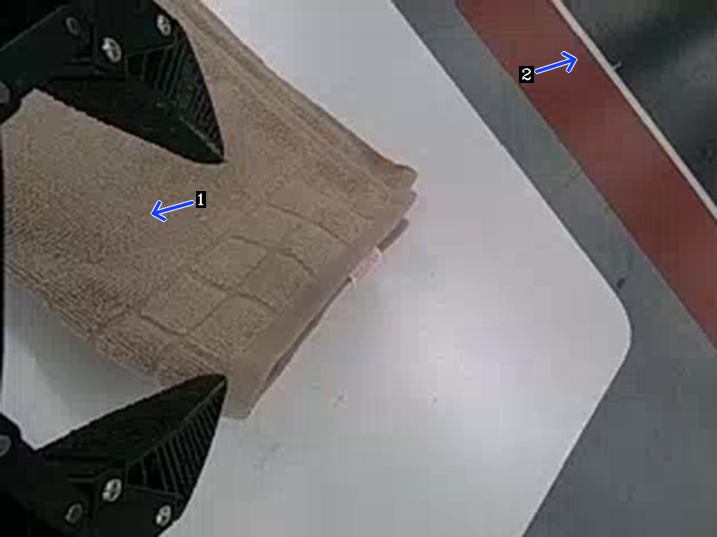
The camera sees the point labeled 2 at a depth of 240.8 cm.
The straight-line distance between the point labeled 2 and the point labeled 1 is 269.0 cm.
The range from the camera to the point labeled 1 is 26.2 cm.
